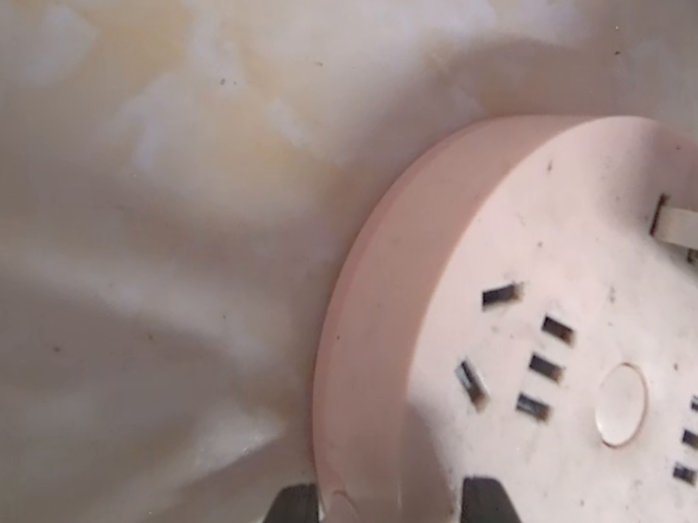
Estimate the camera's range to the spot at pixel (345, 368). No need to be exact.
About 11 centimeters.
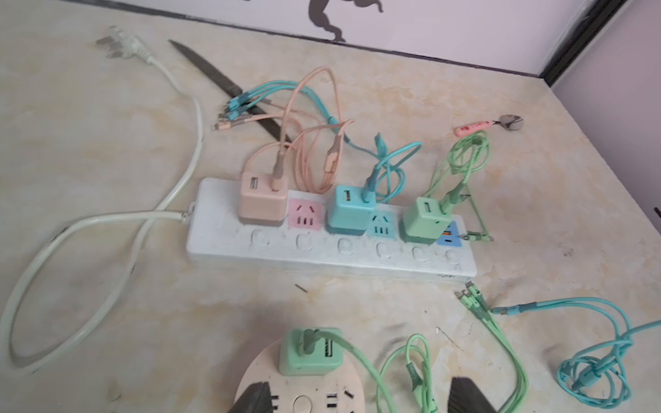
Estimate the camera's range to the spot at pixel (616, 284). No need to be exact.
About 45 centimeters.
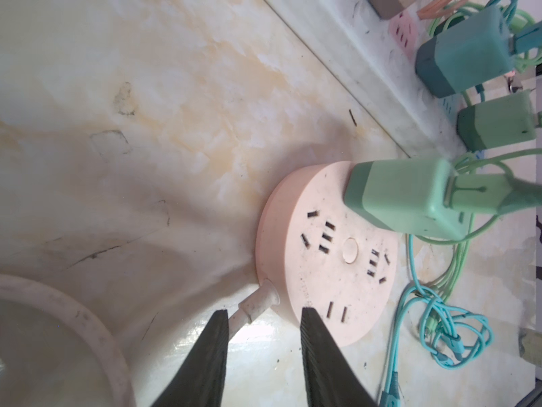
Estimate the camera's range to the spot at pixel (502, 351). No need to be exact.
About 40 centimeters.
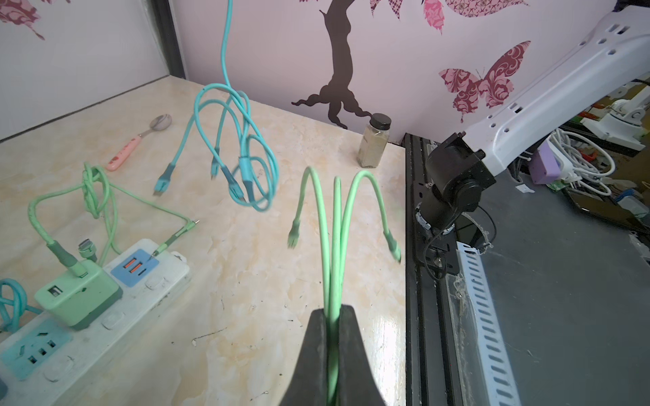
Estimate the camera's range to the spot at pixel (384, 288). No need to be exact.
About 33 centimeters.
